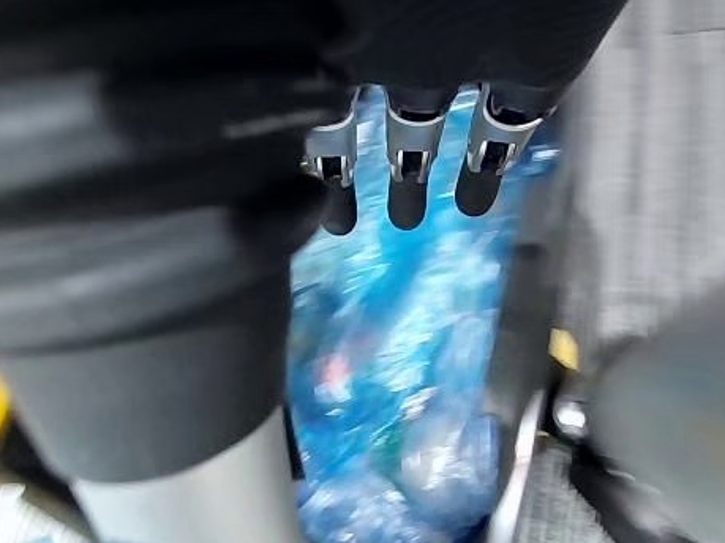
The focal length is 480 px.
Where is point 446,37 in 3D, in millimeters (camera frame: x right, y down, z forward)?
(12, -33, 65)

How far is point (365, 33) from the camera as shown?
61 mm

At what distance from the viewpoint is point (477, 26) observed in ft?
0.208

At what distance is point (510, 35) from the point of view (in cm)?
6.6

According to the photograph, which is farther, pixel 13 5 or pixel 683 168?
pixel 683 168

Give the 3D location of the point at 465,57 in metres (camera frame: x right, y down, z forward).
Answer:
(0.016, -0.032, 0.070)

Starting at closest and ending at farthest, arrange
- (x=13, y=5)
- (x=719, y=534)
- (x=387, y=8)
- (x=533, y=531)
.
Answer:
1. (x=13, y=5)
2. (x=387, y=8)
3. (x=719, y=534)
4. (x=533, y=531)

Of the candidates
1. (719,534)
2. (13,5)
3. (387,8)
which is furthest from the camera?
(719,534)

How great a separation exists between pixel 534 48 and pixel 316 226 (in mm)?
44

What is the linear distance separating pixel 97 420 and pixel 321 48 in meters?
0.050

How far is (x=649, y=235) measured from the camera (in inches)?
20.03

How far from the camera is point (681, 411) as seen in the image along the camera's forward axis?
0.144m

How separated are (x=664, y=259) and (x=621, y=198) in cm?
8.4

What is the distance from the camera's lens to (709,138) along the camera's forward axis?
0.510m

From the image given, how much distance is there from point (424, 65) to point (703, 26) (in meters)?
0.676

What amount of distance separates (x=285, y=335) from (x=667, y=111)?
0.628 metres

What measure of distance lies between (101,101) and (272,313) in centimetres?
3.1

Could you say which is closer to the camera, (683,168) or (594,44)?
(594,44)

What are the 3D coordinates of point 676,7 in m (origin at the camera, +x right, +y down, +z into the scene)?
(0.393, -0.331, 0.564)

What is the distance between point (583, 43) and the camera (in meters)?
0.072

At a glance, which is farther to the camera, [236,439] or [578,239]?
[578,239]

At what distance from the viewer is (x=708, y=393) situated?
137 millimetres

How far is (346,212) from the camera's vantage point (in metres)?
0.157
